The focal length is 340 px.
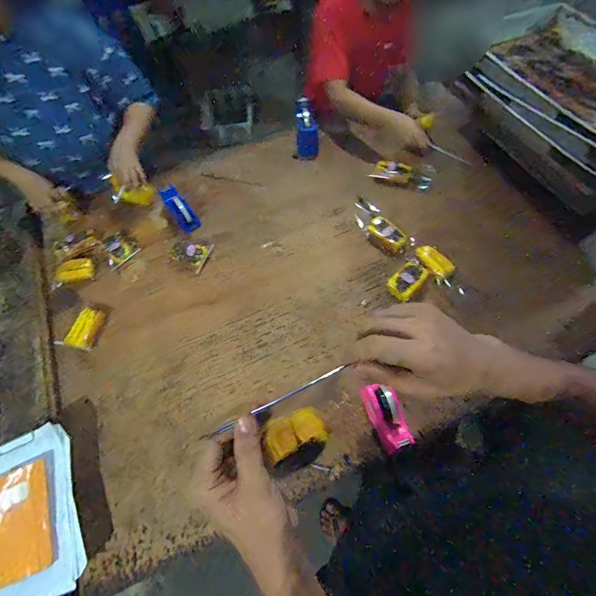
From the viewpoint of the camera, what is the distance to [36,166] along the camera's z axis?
1068 millimetres

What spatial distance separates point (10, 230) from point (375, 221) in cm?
115.2

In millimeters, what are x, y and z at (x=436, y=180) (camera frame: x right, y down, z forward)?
(477, -405, 1178)

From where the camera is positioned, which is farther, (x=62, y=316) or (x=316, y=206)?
(x=316, y=206)

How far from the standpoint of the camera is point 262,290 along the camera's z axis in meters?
1.084

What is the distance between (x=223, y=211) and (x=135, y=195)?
28.4 centimetres

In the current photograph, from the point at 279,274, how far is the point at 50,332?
697 mm

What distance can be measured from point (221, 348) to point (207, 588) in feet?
1.820

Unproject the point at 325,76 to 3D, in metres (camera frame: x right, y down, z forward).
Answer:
(0.098, -0.778, 1.205)

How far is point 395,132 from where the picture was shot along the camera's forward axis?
118.9cm

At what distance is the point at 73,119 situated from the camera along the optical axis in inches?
41.69

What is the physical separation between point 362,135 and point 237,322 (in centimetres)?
83.7

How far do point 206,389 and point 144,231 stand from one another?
0.550 m

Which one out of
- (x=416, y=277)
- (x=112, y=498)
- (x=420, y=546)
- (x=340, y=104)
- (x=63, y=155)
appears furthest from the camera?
(x=340, y=104)

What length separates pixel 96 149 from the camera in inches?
43.82

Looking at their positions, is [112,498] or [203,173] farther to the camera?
[203,173]

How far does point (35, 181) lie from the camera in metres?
1.080

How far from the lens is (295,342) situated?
3.139 feet

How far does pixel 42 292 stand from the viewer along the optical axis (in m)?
1.030

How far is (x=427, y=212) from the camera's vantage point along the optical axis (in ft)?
4.056

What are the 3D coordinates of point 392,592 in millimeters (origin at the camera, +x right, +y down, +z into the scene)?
(81, 252, 293)

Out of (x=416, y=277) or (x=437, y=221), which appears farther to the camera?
(x=437, y=221)

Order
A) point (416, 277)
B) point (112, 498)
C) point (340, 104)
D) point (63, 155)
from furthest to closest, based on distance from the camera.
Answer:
1. point (340, 104)
2. point (63, 155)
3. point (416, 277)
4. point (112, 498)
